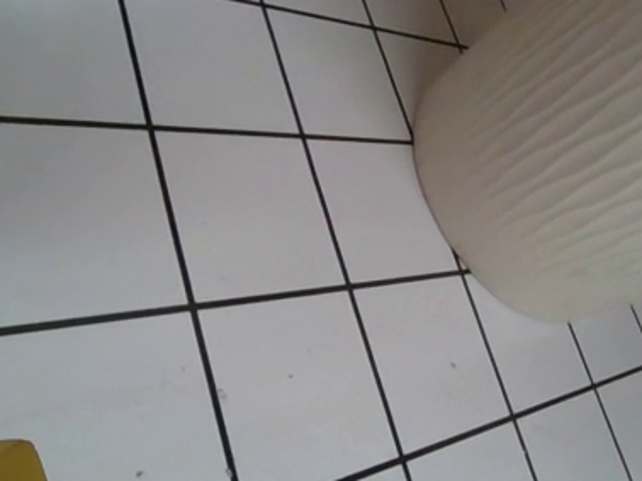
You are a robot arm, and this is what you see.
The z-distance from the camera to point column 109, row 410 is 11.4 in.
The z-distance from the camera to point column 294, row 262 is 14.9 in.
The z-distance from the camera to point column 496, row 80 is 15.7 in.
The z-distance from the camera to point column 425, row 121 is 18.2 in.
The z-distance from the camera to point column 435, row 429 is 15.2 in.
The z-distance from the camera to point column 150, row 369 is 12.1 in.
